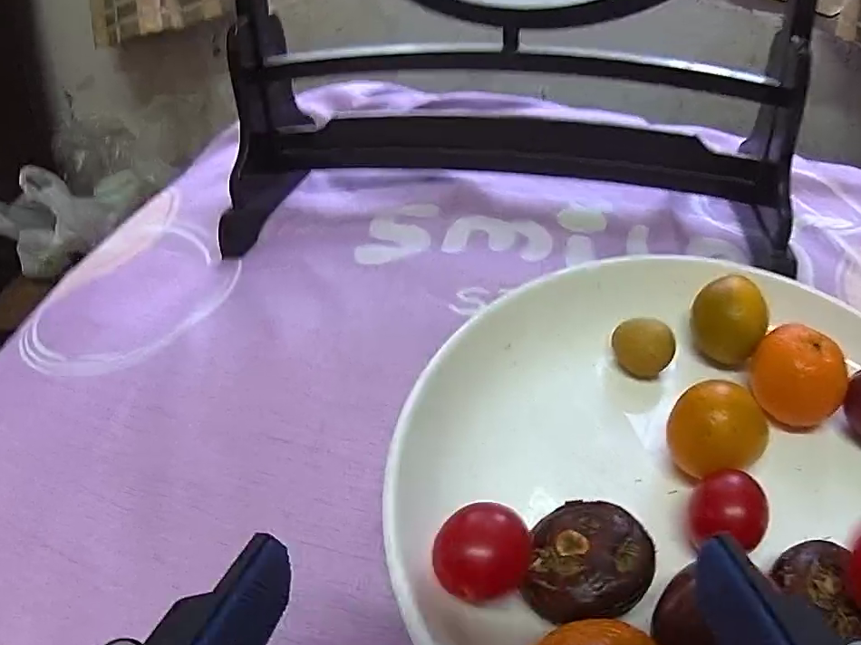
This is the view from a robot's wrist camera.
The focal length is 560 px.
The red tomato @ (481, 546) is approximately 2.8 centimeters in width.
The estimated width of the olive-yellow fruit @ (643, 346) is 2.8 centimeters.
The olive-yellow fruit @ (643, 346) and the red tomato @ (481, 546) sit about 11.9 centimeters from each other.
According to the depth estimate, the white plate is 22.2 centimeters from the camera.
